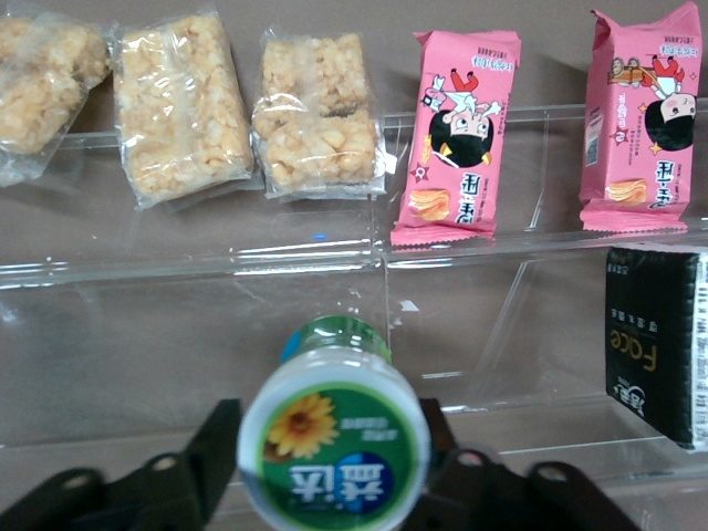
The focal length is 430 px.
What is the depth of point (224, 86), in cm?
23.8
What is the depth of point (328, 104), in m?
0.24
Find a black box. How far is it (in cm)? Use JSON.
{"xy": [655, 344], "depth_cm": 16.5}
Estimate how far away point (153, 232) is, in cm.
27.6
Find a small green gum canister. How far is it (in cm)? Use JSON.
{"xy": [333, 454], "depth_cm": 11.8}
